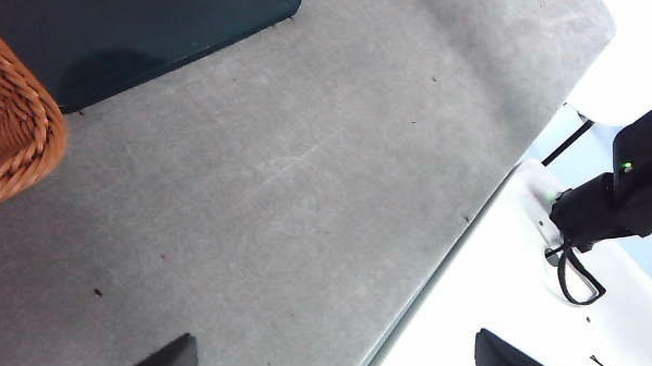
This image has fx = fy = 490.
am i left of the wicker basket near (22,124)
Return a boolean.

false

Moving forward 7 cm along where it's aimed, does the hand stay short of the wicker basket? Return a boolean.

true

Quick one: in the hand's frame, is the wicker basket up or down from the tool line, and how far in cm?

3.0 cm up

